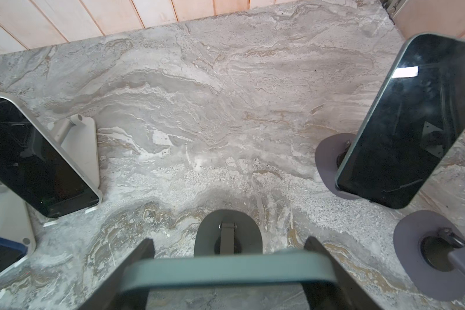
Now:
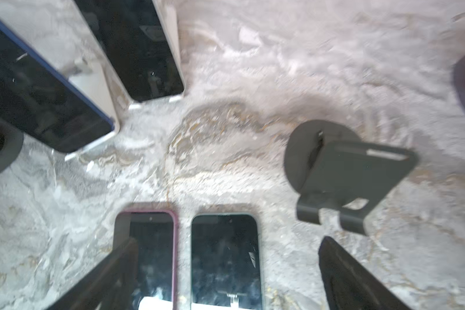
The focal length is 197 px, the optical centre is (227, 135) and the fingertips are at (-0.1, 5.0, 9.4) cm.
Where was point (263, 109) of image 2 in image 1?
[175, 205]
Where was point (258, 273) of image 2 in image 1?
out of view
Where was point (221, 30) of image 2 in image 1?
[136, 134]
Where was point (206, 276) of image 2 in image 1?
out of view
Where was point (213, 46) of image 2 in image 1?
[129, 150]
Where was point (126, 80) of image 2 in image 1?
[38, 204]
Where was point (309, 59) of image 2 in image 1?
[210, 154]
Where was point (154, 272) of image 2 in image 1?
out of view
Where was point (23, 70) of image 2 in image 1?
out of view
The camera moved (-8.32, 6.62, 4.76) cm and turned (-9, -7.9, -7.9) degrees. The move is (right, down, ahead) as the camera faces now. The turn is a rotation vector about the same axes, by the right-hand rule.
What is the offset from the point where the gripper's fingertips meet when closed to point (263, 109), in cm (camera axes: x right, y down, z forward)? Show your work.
Same point in image 1: (175, 205)
Lens distortion: small
Without the rotation = (175, 205) rotated by (9, 7.9, 7.9) degrees = (198, 165)
Shift in x = 198 − 263 = -65 px
Pixels from centre = 198 − 227 = -29 px
Depth = (focal length × move right − pixels from centre × move ahead) / shift = (197 × (-8.32) − (-29) × 4.76) / (-65) = (-1639.04 − (-138.04)) / (-65) = -1501 / (-65) = 23.1 cm
Right of the camera ≈ 4.2 cm
Down from the camera ≈ -2.9 cm
From the fingertips = (right, down, depth) − fingertips = (4.2, -2.9, 23.1) − (-0.1, 5.0, 9.4) = (4.3, -7.9, 13.7) cm
If I closed now, would that point be between the fingertips? no
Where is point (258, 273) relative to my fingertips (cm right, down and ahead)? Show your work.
Same point in image 1: out of view, so can't triangulate
Estimated depth ≈ 18.6 cm
Right of the camera ≈ 3.0 cm
Down from the camera ≈ 12.3 cm
From the fingertips = (right, down, depth) − fingertips = (3.0, 12.3, 18.6) − (-0.1, 5.0, 9.4) = (3.1, 7.3, 9.2) cm
If I closed now, would that point be between the fingertips? no
